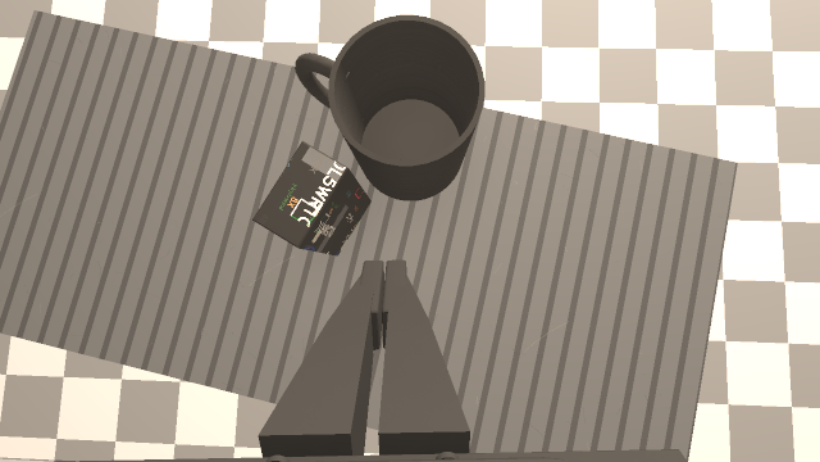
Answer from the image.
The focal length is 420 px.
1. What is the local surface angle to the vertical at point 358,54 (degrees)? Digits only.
0
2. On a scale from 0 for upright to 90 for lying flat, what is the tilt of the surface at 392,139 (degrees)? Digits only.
90
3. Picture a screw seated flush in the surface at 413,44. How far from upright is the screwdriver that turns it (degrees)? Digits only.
90
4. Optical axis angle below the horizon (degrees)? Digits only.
84
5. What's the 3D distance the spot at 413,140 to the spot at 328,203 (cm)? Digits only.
12.0
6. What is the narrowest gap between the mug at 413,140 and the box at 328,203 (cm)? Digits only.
1.0
